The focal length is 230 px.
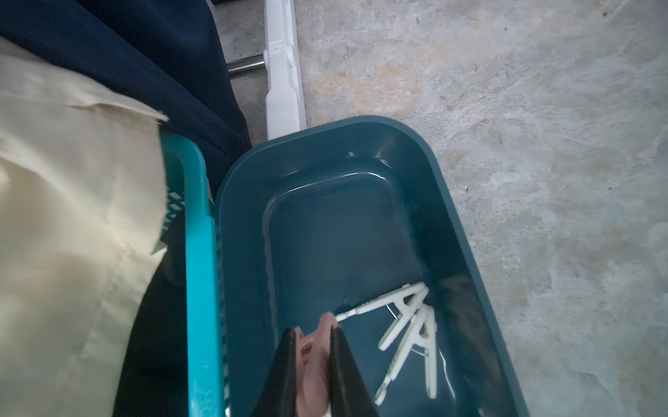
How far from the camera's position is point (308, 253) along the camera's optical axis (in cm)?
22.0

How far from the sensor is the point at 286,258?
8.74 inches

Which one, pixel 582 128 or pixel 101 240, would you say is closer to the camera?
pixel 101 240

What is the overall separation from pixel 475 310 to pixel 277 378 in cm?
13.5

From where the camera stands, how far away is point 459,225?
0.148 metres

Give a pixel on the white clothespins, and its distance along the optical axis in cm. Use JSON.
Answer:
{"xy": [430, 343], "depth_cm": 18.0}

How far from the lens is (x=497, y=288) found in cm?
19.2

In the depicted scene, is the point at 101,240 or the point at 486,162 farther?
the point at 486,162

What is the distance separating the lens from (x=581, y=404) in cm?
16.6

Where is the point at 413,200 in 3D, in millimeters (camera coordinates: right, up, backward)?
(80, 7, -198)

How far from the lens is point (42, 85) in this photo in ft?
0.275

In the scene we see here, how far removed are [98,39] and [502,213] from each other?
0.931 ft

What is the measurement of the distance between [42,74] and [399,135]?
0.609ft

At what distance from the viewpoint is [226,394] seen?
118mm

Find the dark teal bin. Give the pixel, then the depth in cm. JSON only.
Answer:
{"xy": [416, 144], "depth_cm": 16.8}

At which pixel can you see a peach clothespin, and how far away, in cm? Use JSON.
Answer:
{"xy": [314, 360], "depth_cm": 8.0}

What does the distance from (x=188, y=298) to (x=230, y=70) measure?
0.230 metres

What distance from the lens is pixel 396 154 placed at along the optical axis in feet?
0.640

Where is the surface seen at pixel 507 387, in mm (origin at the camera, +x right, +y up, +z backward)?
(101, -90, -126)

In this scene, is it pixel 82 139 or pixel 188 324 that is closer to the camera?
pixel 82 139
